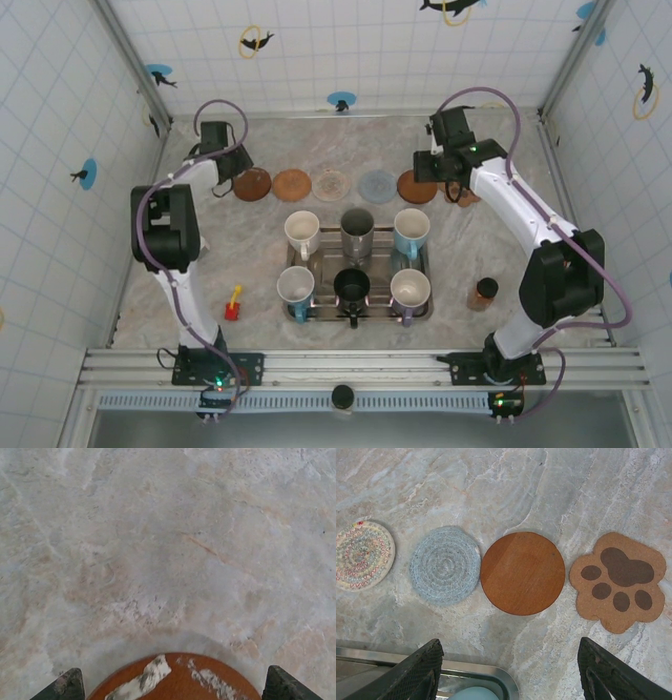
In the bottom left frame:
**What distance separates the point at <175, 481> from the camera (millimeters)?**
178 mm

**Estimate how far from the lens the point at <215, 648> is. [millimeters]**
161 mm

**Guess how far the point at <211, 611> is from the lens. [millimeters]**
165 mm

**What's the range from the camera to the point at <112, 584> (millimeters)?**
154 mm

**distance the point at <81, 522> and the point at <24, 534>
[millimeters]**
29 mm

**What distance is the point at <81, 522> from the camera at (millimeters)?**
157 mm

